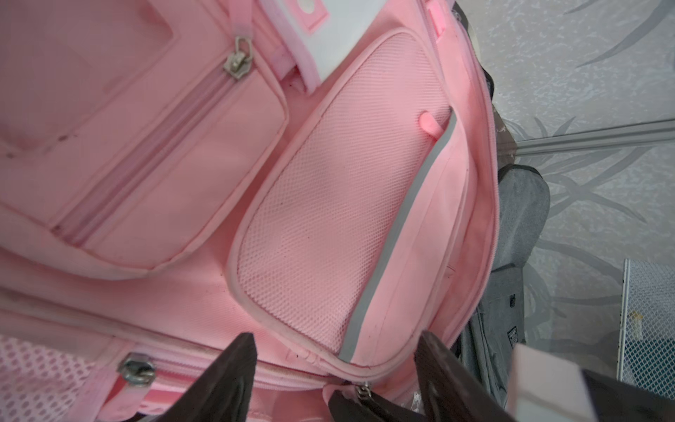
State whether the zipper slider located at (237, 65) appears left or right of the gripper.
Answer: left
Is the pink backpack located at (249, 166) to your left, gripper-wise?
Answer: yes
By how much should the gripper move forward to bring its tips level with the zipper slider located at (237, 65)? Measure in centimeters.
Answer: ~5.8 centimeters
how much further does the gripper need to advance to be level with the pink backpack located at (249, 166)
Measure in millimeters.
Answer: ~50 millimeters
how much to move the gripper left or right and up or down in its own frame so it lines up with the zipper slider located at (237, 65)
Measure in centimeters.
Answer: 4.3 centimeters to the left, 9.4 centimeters up
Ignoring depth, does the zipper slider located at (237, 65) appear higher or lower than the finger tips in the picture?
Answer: higher
